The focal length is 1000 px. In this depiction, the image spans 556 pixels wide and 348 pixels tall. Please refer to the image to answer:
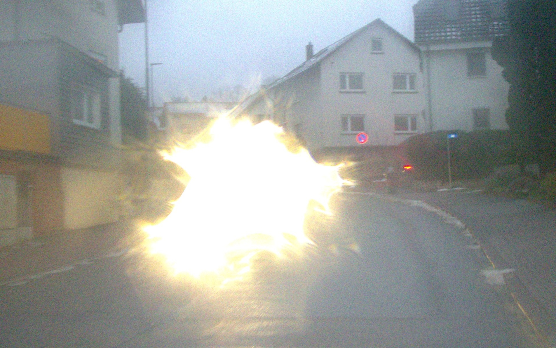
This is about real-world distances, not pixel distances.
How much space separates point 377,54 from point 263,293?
61098 mm

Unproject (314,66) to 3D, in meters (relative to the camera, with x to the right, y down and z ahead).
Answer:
(2.58, -7.54, 70.82)

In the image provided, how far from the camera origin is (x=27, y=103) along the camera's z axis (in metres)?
23.4

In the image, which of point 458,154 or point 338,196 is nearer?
point 458,154

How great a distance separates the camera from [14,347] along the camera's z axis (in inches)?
333

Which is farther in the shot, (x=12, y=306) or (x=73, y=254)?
(x=73, y=254)

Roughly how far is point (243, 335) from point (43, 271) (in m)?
6.78

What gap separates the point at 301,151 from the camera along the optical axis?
70274mm

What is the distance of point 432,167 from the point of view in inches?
1752

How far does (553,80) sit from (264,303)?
16.8 metres

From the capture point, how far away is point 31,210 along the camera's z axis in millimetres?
19702

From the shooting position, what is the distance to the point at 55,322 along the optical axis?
9.98 m

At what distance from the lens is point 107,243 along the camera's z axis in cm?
1841

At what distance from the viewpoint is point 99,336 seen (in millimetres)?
9072

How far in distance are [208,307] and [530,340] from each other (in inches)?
144

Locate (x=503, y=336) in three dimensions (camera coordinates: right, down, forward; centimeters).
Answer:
(193, 138, 858)

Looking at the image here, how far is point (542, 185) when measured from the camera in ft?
97.2

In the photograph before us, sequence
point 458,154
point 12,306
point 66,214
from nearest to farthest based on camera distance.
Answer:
point 12,306, point 66,214, point 458,154

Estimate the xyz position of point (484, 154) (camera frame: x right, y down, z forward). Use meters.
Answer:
(8.64, -0.81, 41.80)

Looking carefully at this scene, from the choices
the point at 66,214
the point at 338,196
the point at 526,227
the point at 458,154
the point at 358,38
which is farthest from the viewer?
the point at 358,38

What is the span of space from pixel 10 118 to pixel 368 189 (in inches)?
1395

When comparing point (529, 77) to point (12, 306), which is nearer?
point (12, 306)

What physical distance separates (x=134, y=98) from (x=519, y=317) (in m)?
30.5
